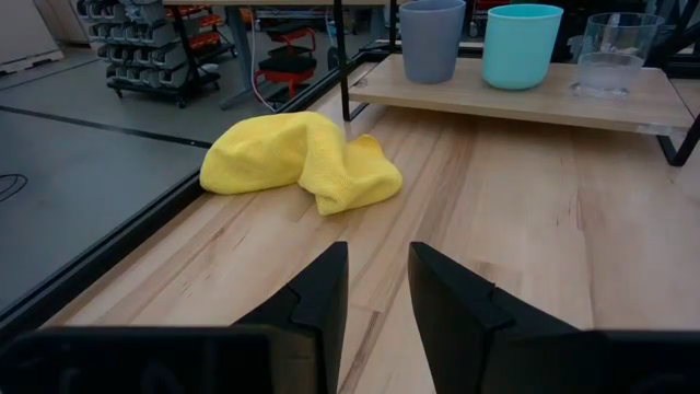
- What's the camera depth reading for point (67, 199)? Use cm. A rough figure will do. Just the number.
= 188
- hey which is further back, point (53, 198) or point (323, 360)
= point (53, 198)
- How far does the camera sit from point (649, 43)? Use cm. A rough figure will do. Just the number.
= 40
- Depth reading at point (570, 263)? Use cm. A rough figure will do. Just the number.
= 28
